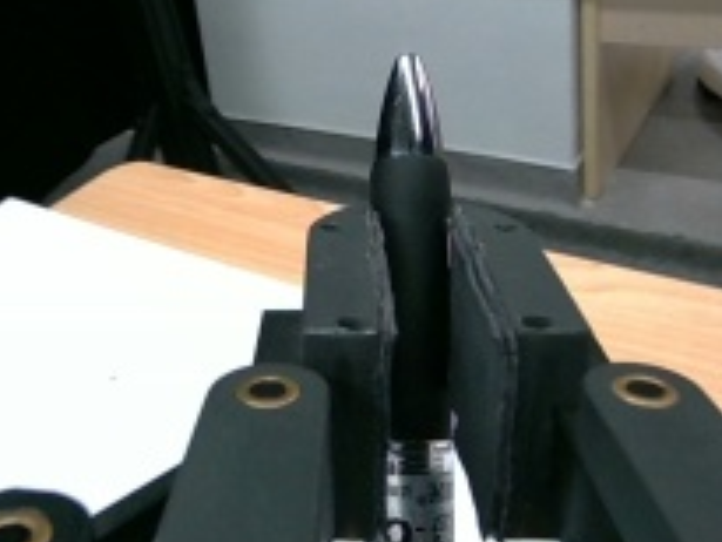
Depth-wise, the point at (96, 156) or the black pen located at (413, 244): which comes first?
The closer one is the black pen located at (413, 244).
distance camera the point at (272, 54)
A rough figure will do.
Roughly 1.6m from the viewpoint.
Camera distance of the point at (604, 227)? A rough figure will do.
The depth is 1.4m.
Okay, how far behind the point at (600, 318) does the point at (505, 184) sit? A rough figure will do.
Roughly 1.2m farther from the camera.
